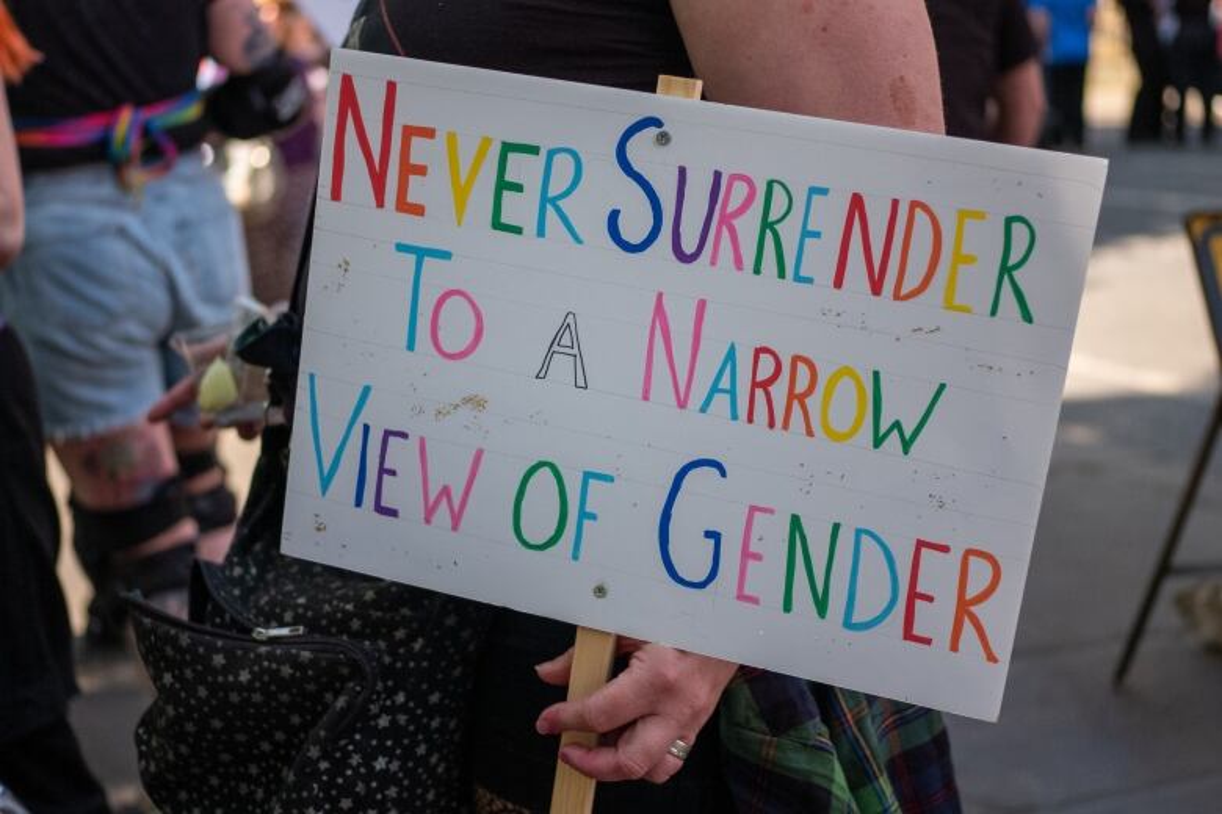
Based on the photo, the length of the white placard is estimated at 0.42m.
Edge to edge, the wooden stick seen at (580, 687) spans 0.03m.
Looking through the camera, the wooden stick seen at (580, 687) is about 1.37m away.
In reality, the black bag with star print is 0.28m wide.
Straight-line distance, the black bag with star print seen at (306, 675) to the white placard seen at (685, 370): 0.29m.
